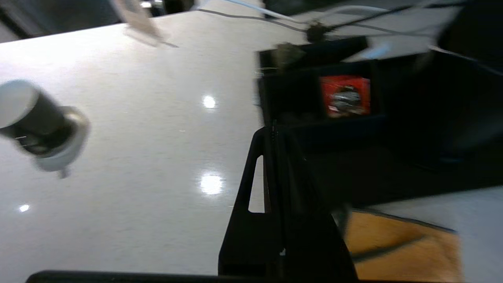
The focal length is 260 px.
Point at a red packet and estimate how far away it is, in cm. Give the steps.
Pixel: (344, 89)
Edges: (344, 75), (347, 116)
Size in the image = √((347 − 344)² + (116 − 75)²) = 41 px
Real size ≈ 5.7 cm
Distance from the camera = focal length × real size / size in the image = 260 × 5.7 / 41 = 36.1 cm
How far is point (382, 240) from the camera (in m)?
0.320
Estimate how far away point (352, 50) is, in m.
0.346
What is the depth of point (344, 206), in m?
0.346
